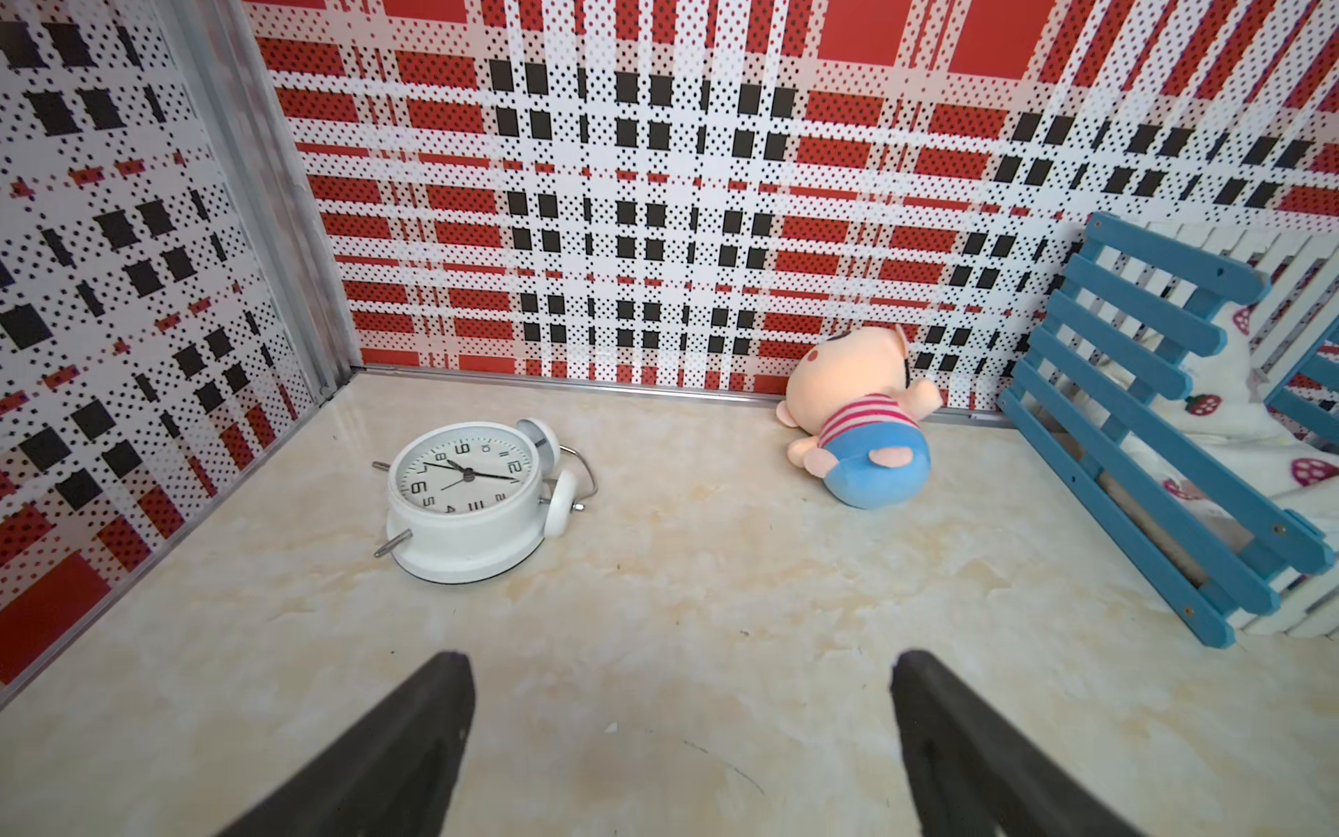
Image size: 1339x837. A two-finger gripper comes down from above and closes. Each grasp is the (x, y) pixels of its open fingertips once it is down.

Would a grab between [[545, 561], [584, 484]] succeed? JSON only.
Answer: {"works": true}

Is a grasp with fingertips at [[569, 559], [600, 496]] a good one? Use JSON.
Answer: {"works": false, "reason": "slips"}

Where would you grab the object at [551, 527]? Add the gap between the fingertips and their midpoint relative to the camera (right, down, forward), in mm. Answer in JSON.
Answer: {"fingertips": [[544, 552], [582, 490]], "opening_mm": 59, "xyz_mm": [-82, 72, 344]}

